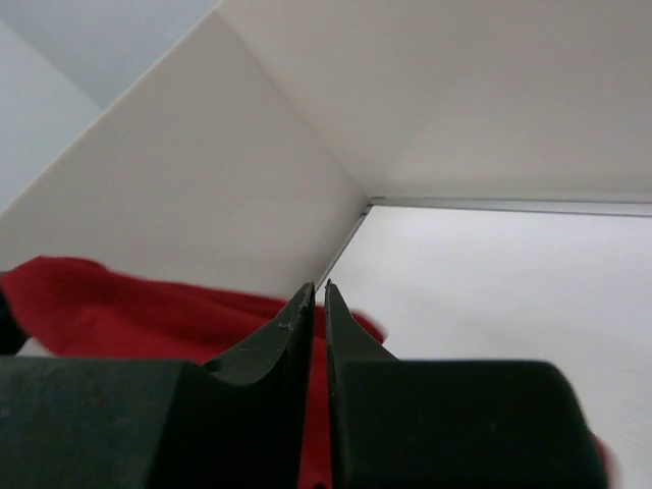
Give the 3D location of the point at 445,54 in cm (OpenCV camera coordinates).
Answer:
(15.9, -26.8, 56.9)

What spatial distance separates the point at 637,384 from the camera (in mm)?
451

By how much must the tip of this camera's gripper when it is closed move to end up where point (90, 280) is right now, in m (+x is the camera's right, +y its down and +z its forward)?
(-0.172, 0.009, 0.138)

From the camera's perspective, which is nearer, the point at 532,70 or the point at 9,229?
the point at 532,70

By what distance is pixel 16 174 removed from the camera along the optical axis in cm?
127.8

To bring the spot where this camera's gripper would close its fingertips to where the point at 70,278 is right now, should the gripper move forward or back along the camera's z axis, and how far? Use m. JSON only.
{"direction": "forward", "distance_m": 0.135}

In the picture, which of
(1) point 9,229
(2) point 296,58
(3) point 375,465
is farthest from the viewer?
(2) point 296,58

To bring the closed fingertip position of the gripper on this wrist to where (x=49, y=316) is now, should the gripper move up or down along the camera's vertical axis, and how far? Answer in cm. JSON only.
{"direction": "down", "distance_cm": 3.3}

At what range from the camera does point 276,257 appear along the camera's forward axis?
0.92 metres

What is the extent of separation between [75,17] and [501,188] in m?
1.17

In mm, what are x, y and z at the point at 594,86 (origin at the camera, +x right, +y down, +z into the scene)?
(321, -192, 489)

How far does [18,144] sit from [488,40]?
144.0 centimetres

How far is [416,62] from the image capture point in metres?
0.61

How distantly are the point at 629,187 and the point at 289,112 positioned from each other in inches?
25.84

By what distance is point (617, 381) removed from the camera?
46.3cm

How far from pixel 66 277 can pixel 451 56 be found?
0.54m

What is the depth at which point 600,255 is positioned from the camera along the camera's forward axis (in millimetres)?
573

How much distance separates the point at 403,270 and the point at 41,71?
4.478 ft

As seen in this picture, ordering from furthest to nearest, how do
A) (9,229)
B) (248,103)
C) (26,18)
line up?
(26,18)
(248,103)
(9,229)

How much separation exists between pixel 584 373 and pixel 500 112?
1.246ft

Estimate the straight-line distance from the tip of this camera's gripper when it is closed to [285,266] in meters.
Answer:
0.80

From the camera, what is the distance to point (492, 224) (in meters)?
0.73

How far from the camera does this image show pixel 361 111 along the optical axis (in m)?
0.78

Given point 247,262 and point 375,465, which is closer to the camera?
point 375,465

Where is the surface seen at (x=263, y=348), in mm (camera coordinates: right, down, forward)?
(-16, 23, 87)

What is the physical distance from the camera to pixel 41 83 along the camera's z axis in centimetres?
130.7
